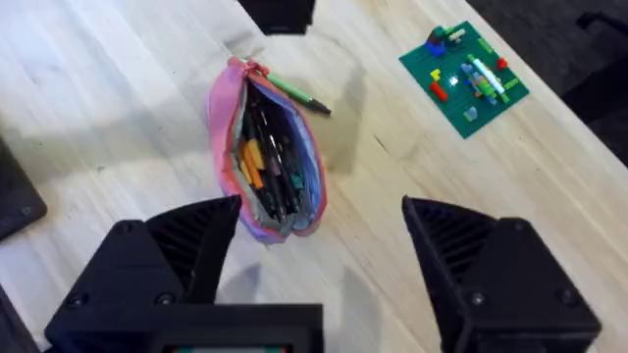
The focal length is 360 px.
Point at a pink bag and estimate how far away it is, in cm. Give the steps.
Location: (271, 231)
Edges: (236, 58), (289, 232)
Size in the image = √((289 − 236)² + (232 − 58)²) = 182 px
Physical size ≈ 20.7 cm
Depth = focal length × physical size ÷ size in the image = 360 × 20.7 ÷ 182 = 40.9 cm
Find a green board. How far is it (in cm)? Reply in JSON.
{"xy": [419, 62], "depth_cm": 56.0}
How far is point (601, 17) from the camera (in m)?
1.900
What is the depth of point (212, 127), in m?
0.426
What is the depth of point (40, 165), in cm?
41.3
